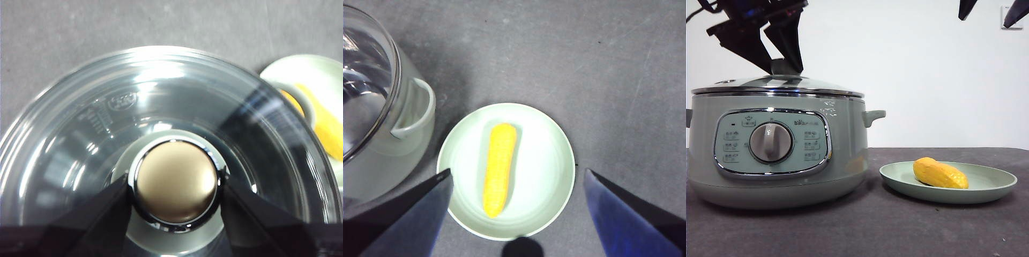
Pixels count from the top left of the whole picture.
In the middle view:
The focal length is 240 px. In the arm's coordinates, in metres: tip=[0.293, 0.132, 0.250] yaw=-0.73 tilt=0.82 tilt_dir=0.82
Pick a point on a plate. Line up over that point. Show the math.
Plate: pixel (551, 161)
Where the gripper would land: (513, 217)
Error right in the image ≈ 0.058 m
Error up in the image ≈ 0.082 m
Image right, in the arm's axes = (cos(yaw), sin(yaw)) = (cos(-0.73), sin(-0.73)) = (0.745, -0.667)
Image up, in the arm's axes = (-sin(yaw), cos(yaw)) = (0.667, 0.745)
Move = error right × image right + error up × image up = 0.058 × (0.745, -0.667) + 0.082 × (0.667, 0.745) = (0.098, 0.022) m
Goal = tip + move = (0.293, 0.132) + (0.098, 0.022) = (0.391, 0.154) m
Distance to move = √(0.098² + 0.022²) = 0.100 m
Lined up already (within 0.02 m)? 0.100 ≥ 0.02, so no
